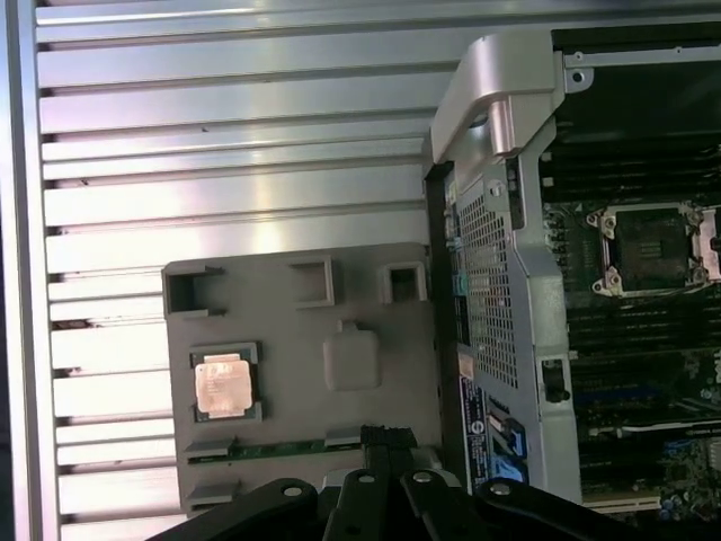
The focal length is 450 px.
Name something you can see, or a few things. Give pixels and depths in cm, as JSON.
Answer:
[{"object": "case wall", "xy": [495, 259], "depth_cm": 25.4}, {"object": "cpu", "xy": [221, 383], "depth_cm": 34.8}, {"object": "socket", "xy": [651, 248], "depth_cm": 36.2}, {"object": "tray", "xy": [286, 372], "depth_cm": 36.5}]

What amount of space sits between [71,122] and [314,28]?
0.730 feet

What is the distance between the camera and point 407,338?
370mm

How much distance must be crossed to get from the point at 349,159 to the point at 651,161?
0.251 meters

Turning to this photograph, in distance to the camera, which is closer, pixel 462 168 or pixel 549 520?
pixel 549 520

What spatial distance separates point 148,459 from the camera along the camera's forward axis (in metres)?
0.366

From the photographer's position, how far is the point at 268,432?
1.190 ft

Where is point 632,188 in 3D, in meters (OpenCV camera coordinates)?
(0.225, -0.072, 0.364)

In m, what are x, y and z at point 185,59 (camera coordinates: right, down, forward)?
(-0.150, -0.186, 0.379)

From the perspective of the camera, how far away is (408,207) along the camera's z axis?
379mm

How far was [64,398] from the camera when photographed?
1.199 feet

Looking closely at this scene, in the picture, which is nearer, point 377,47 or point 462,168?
point 462,168

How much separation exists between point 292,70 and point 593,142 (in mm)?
260

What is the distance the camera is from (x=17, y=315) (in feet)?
1.200

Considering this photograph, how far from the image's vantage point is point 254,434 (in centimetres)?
36.2

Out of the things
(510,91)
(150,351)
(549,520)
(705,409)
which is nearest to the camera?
(549,520)

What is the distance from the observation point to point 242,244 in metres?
0.373

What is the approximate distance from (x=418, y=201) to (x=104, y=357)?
294 millimetres
